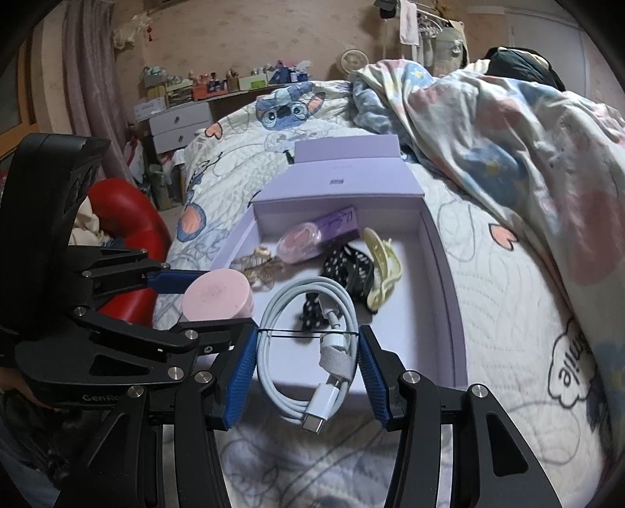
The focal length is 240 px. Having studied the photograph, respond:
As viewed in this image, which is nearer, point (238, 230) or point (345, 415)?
point (345, 415)

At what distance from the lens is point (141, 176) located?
1234 millimetres

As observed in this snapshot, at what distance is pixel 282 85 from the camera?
112.5cm

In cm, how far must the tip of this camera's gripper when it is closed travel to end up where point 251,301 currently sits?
4.4

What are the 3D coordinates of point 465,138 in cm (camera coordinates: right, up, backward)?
(30.5, 24.9, -34.6)

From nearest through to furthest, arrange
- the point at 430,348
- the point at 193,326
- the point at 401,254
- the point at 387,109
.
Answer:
the point at 193,326 < the point at 430,348 < the point at 401,254 < the point at 387,109

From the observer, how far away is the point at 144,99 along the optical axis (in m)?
1.111

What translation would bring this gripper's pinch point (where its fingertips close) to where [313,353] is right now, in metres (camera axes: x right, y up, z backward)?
(0.004, -0.039, -0.072)

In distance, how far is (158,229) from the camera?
2.425ft

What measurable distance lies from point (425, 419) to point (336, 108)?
34.00 inches

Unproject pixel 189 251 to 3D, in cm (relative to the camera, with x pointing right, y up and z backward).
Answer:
(-16.9, 2.2, -31.4)

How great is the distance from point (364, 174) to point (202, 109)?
1.332 meters

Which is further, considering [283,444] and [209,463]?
[283,444]

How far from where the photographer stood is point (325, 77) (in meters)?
1.460

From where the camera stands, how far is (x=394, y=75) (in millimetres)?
544

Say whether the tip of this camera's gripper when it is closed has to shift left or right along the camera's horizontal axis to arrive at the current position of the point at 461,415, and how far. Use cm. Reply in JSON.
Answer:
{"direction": "right", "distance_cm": 5.1}

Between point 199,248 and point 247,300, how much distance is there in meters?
0.213

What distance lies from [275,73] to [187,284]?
160.1cm

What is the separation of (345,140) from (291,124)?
0.326m

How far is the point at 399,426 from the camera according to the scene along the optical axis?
0.201 ft

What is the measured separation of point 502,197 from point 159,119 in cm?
164.0

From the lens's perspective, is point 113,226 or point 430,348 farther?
point 113,226

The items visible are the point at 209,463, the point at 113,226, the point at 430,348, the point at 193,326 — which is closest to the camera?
the point at 209,463

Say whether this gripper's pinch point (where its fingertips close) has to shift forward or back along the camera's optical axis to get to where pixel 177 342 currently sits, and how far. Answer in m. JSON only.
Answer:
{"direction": "back", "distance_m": 0.031}

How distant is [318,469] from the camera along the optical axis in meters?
0.136

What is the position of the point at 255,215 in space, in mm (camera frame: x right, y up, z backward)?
(-72, 71, -317)

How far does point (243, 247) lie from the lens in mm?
288
